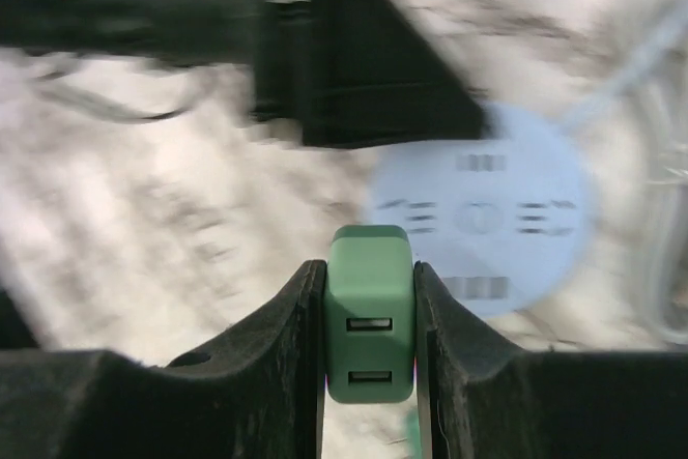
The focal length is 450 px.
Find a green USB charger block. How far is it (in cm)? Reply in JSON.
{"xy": [369, 313], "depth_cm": 11.6}
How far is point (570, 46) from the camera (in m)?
0.244
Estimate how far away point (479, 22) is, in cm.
26.4
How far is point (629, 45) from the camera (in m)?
0.233
